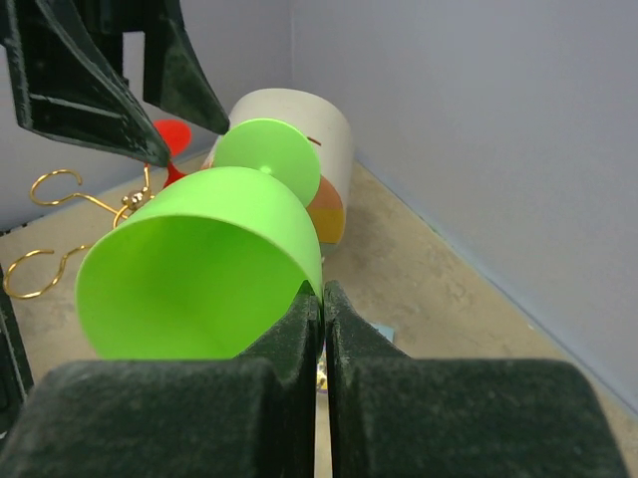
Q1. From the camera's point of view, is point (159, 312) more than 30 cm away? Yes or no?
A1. no

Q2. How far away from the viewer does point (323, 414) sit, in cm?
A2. ~10.3 cm

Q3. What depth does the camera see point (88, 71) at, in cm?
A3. ~21.5 cm

